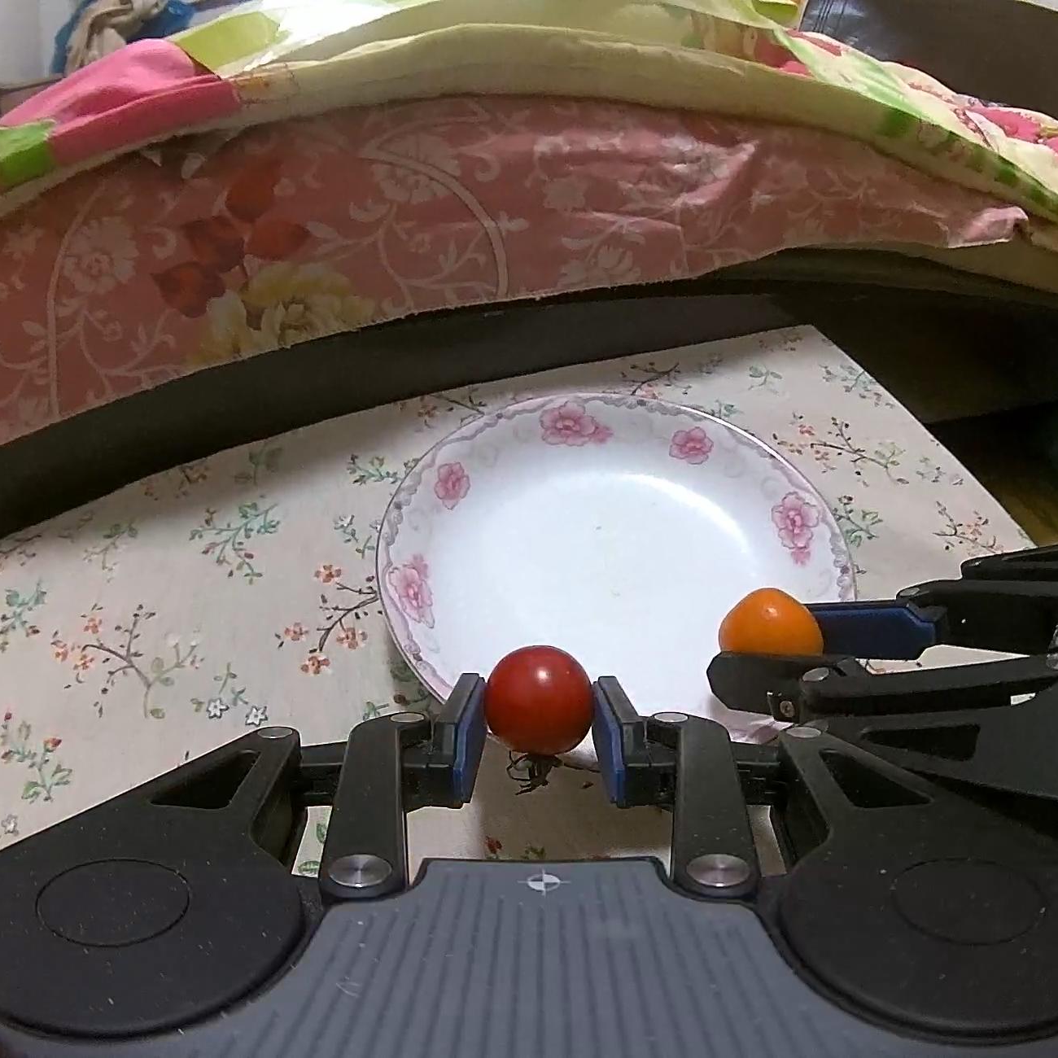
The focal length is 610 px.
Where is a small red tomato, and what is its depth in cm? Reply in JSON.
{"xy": [537, 688], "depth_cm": 13.7}
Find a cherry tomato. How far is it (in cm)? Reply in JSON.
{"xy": [768, 622], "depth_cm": 17.3}
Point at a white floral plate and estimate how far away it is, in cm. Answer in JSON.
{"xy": [601, 526], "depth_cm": 26.1}
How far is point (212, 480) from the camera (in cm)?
28.2
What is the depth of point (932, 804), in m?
0.065
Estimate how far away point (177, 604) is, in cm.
23.2
